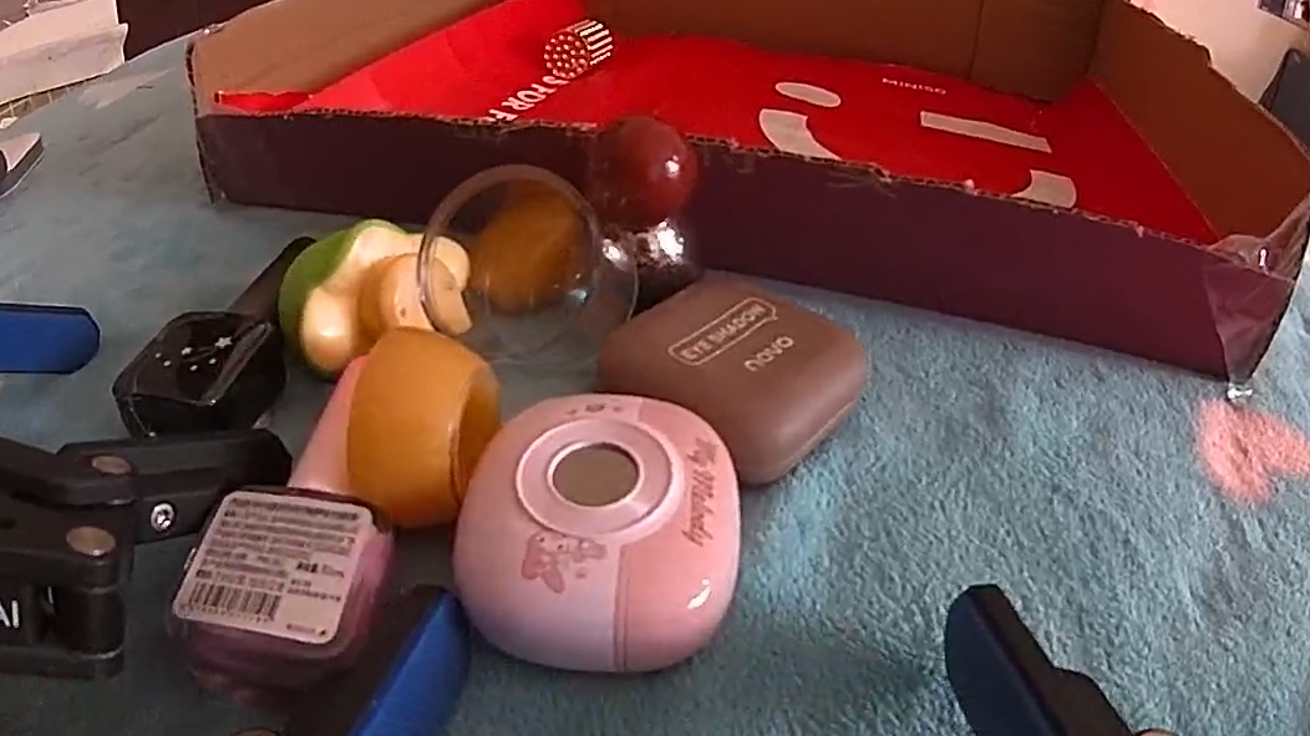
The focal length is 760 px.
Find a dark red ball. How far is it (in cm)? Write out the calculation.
Location: (643, 162)
Edge pixels: (588, 169), (697, 176)
Size in the image = sqrt((697 - 588)^2 + (176 - 169)^2) = 109 px
Real size ≈ 2.4 cm
Distance from the camera = focal length * real size / size in the image = 760 * 2.4 / 109 = 16.7 cm
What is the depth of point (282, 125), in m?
0.201
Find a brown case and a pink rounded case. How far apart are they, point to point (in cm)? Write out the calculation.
Brown case: pixel (767, 370), depth ≈ 15.1 cm
Pink rounded case: pixel (594, 539), depth ≈ 10.8 cm
Difference in the image plane ≈ 3.8 cm
Depth difference = 15.1 - 10.8 = 4.3 cm
Distance = sqrt(difference in the image plane^2 + depth difference^2) = sqrt(3.8^2 + 4.3^2) = 5.7 cm
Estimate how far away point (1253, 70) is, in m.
1.151
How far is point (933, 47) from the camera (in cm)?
38.0
